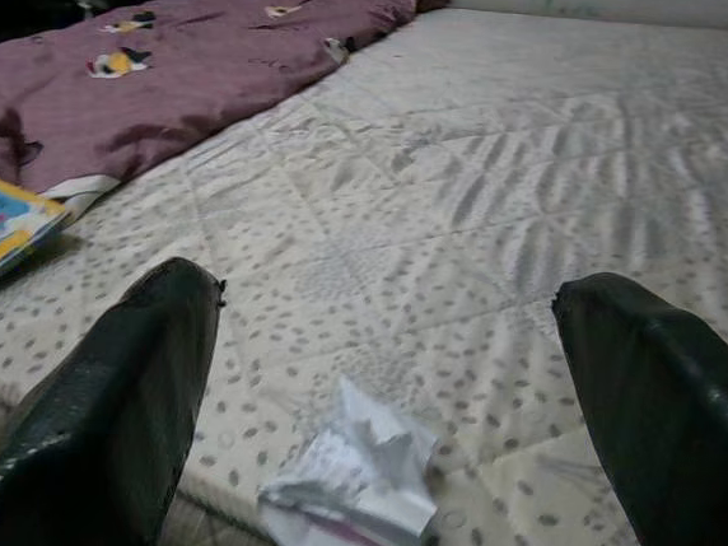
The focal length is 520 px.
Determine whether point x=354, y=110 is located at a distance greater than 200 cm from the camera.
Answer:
No
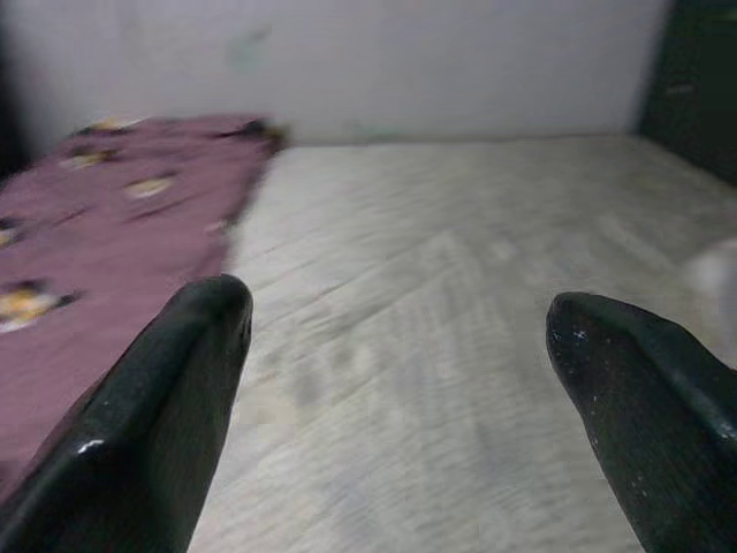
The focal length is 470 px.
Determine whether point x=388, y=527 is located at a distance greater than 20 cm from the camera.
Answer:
Yes
